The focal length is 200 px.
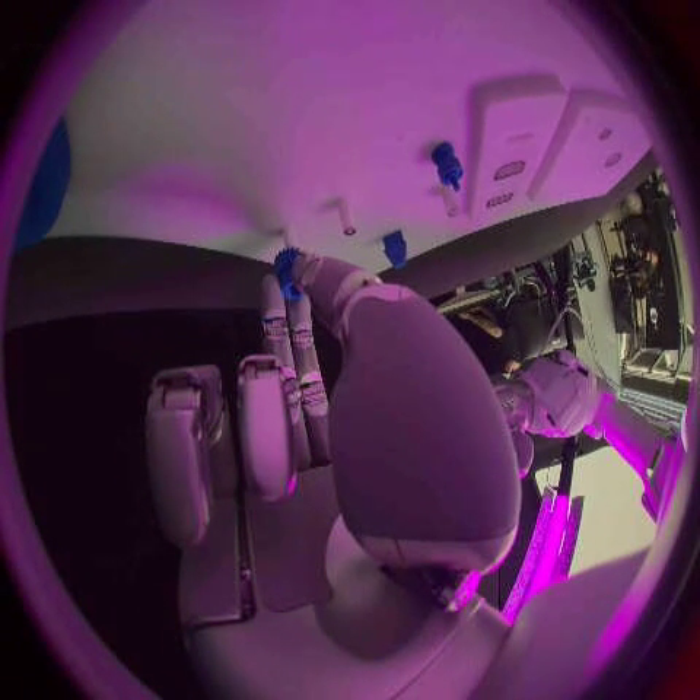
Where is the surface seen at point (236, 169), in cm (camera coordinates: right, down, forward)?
(-4.9, -6.7, 6.8)

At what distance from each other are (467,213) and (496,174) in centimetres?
6.2

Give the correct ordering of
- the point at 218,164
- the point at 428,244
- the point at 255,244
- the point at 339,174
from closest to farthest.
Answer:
the point at 218,164
the point at 339,174
the point at 255,244
the point at 428,244

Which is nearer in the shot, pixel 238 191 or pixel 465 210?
pixel 238 191

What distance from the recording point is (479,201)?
12.1 cm

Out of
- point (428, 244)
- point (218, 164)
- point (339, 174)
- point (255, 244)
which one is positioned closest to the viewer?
point (218, 164)

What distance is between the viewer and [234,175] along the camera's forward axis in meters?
0.07

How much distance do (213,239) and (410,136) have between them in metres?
0.13

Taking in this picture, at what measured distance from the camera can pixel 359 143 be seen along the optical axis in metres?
0.07

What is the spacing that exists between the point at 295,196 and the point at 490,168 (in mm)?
125

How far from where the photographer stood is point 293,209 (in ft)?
0.35

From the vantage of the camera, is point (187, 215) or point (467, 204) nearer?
point (187, 215)

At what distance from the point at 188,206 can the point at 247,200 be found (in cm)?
3.2

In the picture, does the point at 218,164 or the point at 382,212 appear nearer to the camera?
the point at 218,164

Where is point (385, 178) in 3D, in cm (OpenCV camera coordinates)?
(2.5, -8.4, 10.1)

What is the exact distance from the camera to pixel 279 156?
0.07m

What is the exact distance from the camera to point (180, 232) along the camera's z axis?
0.08 meters

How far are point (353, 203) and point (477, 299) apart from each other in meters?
1.56

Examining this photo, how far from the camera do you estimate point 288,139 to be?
0.06 m

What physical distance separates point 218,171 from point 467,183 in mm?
157

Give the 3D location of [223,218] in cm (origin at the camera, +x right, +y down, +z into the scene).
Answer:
(-7.0, -6.2, 9.2)

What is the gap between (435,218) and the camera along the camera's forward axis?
153 mm

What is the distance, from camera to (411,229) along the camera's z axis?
0.17 metres
